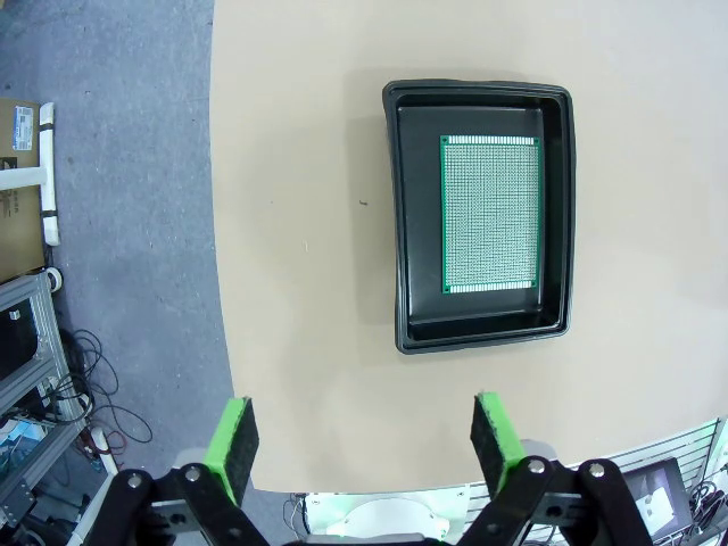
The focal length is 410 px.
* **Euclidean distance the surface at 216,223 to the surface at 686,253:** 43 cm.
* **camera-nearest of the surface at 125,339 and the surface at 216,223:** The surface at 216,223.
* **the surface at 312,79 camera range:** 27 cm.
* **the surface at 549,190 observed depth:** 29 cm.
